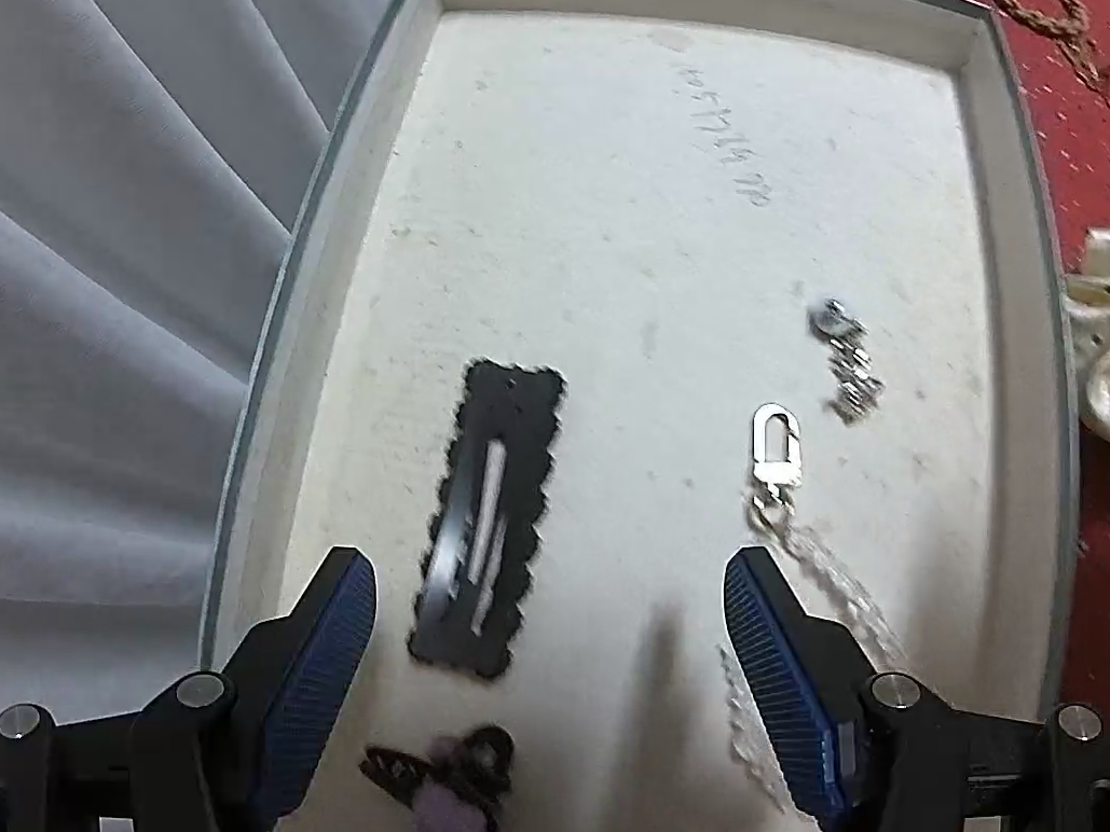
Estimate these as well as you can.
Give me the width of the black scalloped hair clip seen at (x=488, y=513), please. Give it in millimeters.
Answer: 27 millimeters
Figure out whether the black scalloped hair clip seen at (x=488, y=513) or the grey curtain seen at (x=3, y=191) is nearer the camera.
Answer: The black scalloped hair clip
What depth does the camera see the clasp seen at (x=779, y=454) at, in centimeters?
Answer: 17.0 centimeters
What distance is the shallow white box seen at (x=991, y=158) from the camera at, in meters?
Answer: 0.179 meters
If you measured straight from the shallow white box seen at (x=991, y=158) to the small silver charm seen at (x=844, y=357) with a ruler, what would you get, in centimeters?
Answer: 9.6 centimeters
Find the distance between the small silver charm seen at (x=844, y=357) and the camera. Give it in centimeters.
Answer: 17.5 centimeters
